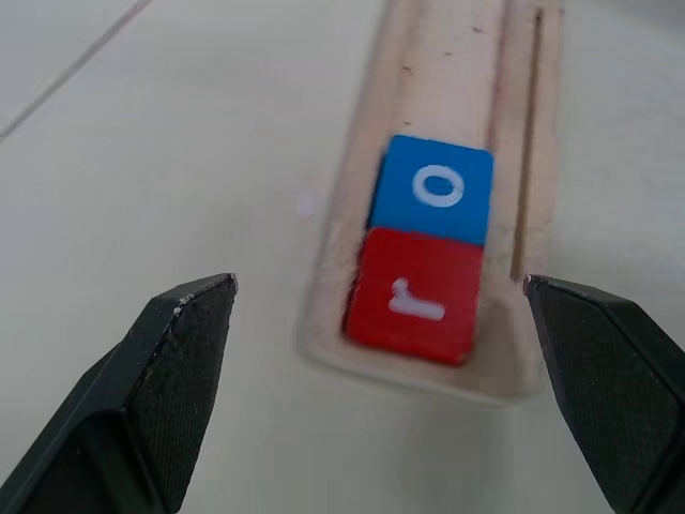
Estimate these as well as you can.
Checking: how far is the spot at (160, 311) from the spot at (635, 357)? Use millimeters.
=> approx 76 mm
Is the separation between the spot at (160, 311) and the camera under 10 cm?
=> Yep.
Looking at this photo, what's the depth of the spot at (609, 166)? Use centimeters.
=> 14.3 cm.
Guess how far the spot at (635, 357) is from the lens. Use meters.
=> Close to 0.064 m.
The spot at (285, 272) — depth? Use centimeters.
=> Close to 12.1 cm.
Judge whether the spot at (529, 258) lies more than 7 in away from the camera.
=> Nope.
